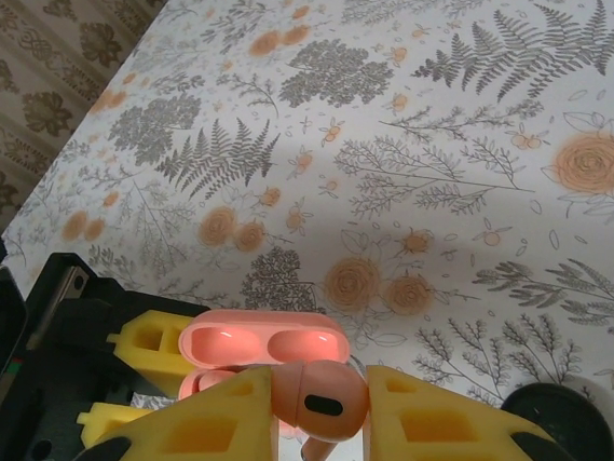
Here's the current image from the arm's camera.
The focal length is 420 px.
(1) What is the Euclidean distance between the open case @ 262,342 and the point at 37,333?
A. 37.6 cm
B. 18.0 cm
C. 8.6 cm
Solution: C
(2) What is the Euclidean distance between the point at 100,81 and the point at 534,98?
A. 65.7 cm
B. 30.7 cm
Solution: A
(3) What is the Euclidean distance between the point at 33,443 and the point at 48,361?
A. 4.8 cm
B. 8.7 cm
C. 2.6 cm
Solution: C
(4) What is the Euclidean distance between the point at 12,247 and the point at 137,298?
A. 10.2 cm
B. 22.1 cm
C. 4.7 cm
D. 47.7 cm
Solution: D
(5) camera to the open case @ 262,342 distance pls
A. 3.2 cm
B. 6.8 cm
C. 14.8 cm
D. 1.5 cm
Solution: C
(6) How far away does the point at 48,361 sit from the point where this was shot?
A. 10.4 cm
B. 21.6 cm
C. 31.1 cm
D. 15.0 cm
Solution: D
